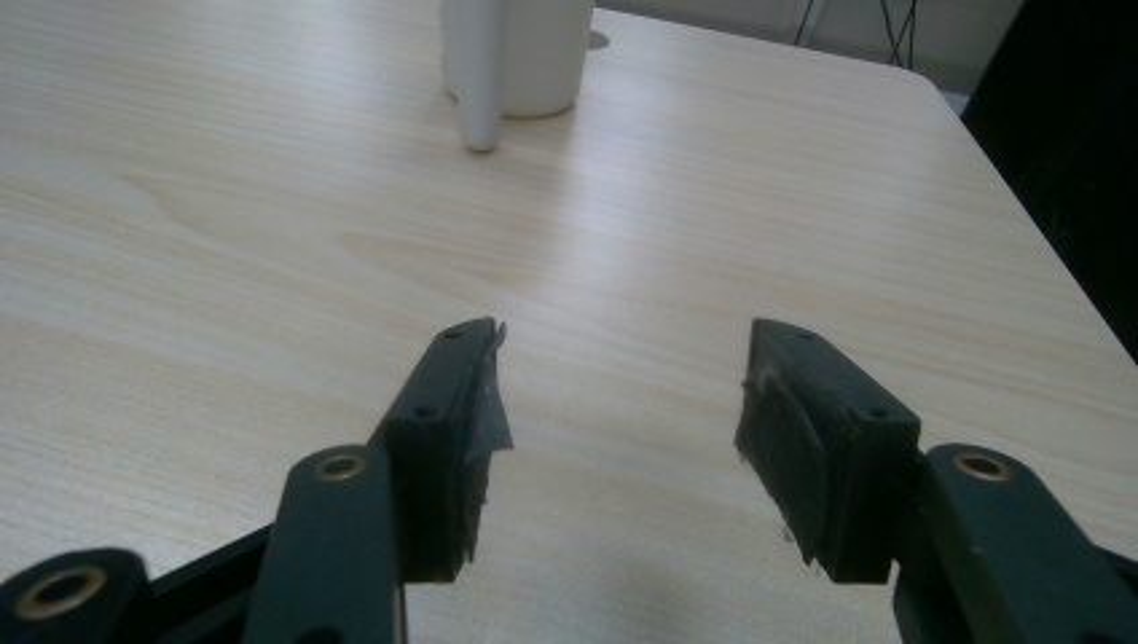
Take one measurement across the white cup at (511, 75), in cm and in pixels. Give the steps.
True span ≈ 6.7 cm
Opposite edges: (444, 75), (581, 75)
Span in pixels = 581 - 444 = 137 px
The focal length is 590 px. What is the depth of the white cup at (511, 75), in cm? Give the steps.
Distance = focal length * true span / span in pixels = 590 * 6.7 / 137 = 28.9 cm
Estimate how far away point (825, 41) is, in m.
1.38
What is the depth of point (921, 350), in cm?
19.3
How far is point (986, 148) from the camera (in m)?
1.09
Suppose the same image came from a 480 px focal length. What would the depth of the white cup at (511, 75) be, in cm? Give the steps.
Distance = focal length * true span / span in pixels = 480 * 6.7 / 137 = 23.5 cm
